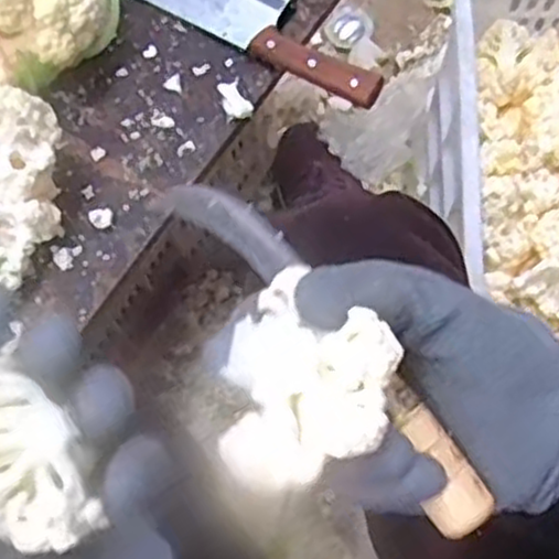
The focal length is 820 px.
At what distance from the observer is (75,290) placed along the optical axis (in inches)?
26.91

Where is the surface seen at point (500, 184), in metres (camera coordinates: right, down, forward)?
(0.192, -0.082, 0.723)

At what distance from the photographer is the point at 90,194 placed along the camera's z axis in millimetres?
712

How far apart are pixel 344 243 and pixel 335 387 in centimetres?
15.6

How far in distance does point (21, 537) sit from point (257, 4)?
1.932 feet

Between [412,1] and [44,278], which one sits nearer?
[44,278]

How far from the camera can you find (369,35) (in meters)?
1.105

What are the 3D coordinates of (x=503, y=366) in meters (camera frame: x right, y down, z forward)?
(0.084, 0.033, 0.309)

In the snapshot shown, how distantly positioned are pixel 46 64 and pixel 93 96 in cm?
7.1

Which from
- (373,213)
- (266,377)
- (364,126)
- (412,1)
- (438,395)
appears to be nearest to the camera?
(266,377)

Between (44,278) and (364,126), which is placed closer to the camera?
(44,278)

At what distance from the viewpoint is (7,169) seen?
0.631 metres

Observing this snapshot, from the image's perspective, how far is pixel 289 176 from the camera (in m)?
1.005

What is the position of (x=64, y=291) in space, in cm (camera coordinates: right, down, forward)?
(-17.9, 1.0, 68.4)

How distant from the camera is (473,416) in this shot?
31.6 centimetres

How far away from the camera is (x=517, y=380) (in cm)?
31.1

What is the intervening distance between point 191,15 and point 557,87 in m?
0.361

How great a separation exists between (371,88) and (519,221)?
0.611 feet

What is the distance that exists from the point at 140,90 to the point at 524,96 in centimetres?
36.8

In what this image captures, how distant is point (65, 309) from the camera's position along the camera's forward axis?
2.247 ft

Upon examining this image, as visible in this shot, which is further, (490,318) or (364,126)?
(364,126)

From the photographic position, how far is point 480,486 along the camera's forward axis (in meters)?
0.321

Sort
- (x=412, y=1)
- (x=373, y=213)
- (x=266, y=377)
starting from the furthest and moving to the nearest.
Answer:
(x=412, y=1) → (x=373, y=213) → (x=266, y=377)
